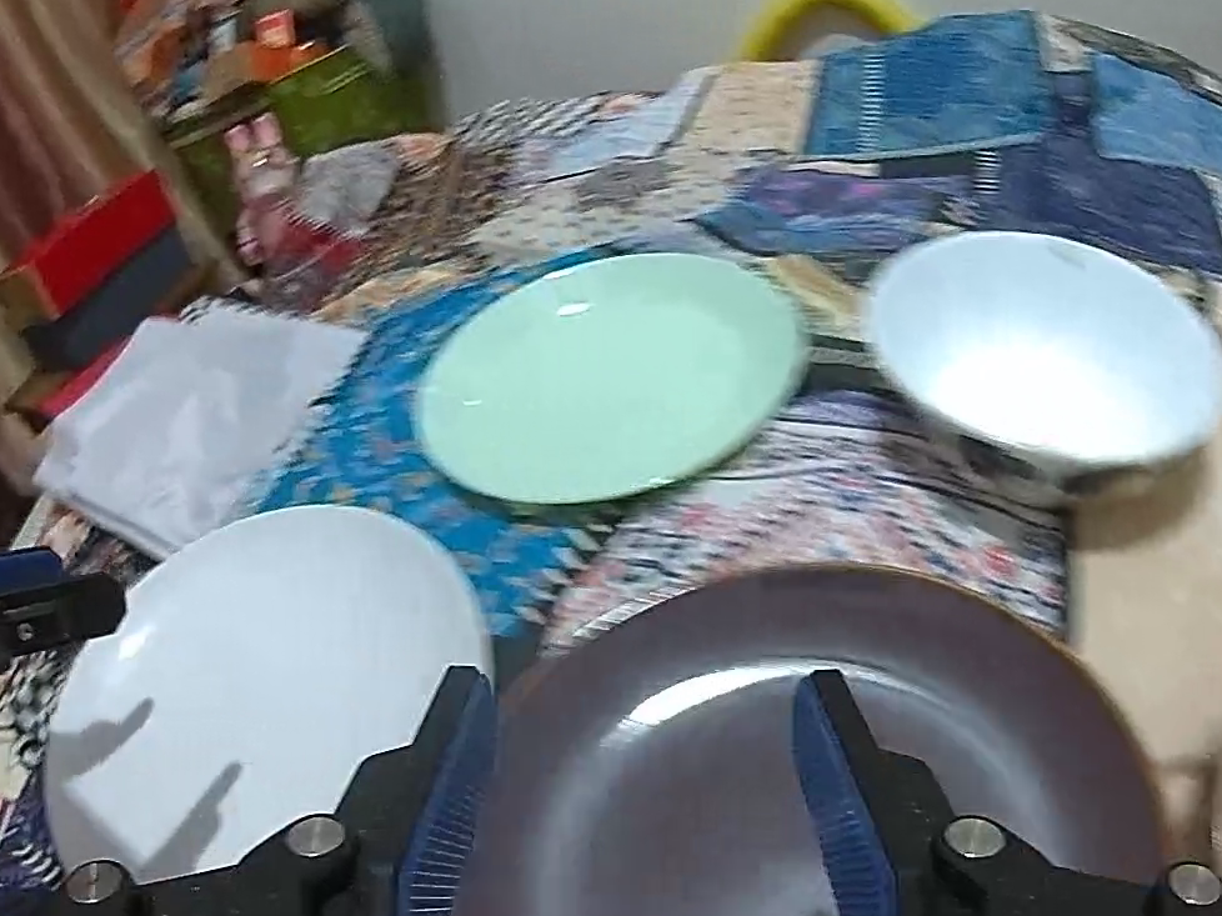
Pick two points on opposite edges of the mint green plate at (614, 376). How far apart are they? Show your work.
Real size ≈ 18.5 cm
Opposite edges: (419, 436), (801, 321)
Apparent size = sqrt((801 - 419)^2 + (436 - 321)^2) = 399 px
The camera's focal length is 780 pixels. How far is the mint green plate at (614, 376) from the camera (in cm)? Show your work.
Distance = focal length * real size / apparent size = 780 * 18.5 / 399 = 36.2 cm
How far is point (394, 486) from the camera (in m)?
0.34
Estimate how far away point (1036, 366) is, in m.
0.30
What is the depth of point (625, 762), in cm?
20.8
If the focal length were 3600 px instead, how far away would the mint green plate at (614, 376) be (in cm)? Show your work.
Distance = focal length * real size / apparent size = 3600 * 18.5 / 399 = 166.9 cm
